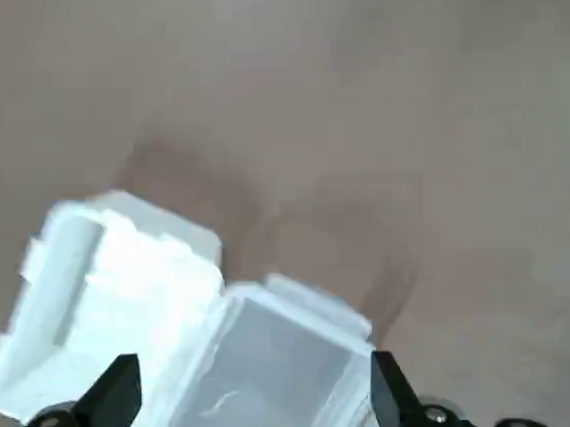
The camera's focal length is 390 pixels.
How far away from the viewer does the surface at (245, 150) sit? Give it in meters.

~0.412 meters

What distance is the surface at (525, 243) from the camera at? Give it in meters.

~0.460 meters

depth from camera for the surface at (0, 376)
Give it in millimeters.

~339 millimeters

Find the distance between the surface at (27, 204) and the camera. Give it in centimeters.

~41.0 centimeters

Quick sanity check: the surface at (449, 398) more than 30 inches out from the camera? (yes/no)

no

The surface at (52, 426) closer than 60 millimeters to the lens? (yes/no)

no

